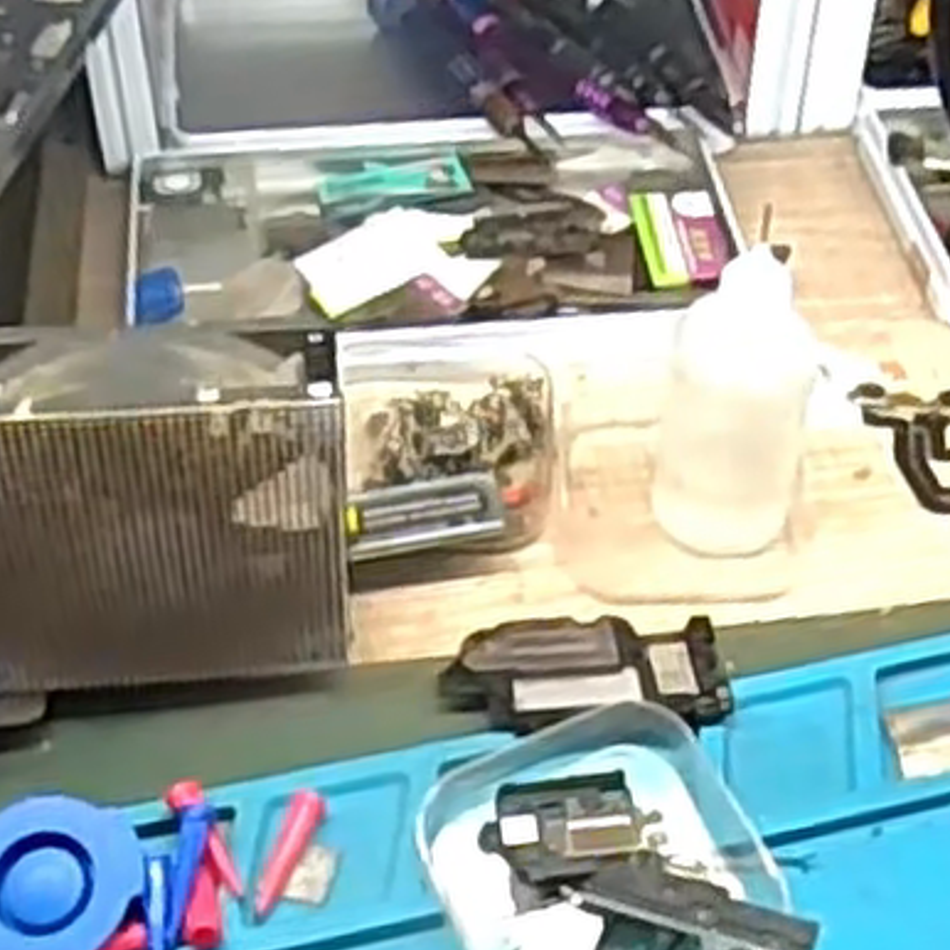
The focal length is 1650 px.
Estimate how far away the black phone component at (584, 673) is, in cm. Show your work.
Endpoints: (438, 680), (728, 673)
Actual span: about 6.7 cm
Apparent span = sqrt((728 - 438)^2 + (680 - 673)^2) = 290 px
Depth = focal length * actual span / apparent span = 1650 * 6.7 / 290 = 38.1 cm
